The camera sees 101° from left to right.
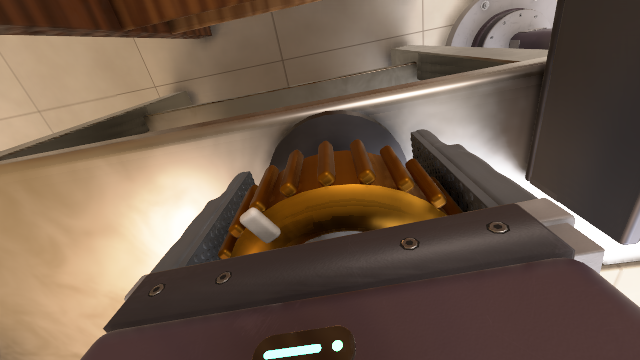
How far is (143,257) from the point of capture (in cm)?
26.4

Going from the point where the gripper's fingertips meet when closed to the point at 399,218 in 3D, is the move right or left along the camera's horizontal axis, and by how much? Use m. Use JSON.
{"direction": "right", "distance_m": 0.021}

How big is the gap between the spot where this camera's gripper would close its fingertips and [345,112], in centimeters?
4.1

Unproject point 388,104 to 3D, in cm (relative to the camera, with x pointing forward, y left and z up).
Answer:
(19.4, -5.0, 5.5)

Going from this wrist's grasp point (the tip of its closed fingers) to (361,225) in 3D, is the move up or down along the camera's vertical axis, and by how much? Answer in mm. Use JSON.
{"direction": "down", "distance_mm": 25}

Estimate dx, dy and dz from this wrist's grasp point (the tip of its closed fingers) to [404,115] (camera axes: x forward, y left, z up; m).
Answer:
(0.011, -0.055, 0.039)

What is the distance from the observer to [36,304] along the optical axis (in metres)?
0.299

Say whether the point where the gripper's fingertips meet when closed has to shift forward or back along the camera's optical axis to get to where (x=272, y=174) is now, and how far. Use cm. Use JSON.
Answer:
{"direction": "back", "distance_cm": 6.3}

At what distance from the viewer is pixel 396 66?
696 millimetres

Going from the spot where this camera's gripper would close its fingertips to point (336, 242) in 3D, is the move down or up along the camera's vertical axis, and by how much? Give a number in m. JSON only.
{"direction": "down", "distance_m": 0.026}

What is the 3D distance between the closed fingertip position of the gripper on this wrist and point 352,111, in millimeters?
46

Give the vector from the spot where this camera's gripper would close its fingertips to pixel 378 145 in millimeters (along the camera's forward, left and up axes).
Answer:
(6, -34, 16)

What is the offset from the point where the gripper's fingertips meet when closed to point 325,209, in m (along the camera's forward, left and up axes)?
(-0.089, 0.006, -0.019)

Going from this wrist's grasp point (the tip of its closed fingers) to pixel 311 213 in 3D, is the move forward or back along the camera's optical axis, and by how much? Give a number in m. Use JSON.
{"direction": "back", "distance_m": 0.089}

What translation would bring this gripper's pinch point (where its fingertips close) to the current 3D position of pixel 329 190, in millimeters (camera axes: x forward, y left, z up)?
(-90, 4, -12)

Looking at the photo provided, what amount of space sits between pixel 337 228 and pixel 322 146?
0.039 meters

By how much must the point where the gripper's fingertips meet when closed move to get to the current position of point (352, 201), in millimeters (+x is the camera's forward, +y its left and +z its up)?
(-90, -4, -16)

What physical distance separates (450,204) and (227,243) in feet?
0.314

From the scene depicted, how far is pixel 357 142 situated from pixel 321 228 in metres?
0.043

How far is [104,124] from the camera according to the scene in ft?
2.077
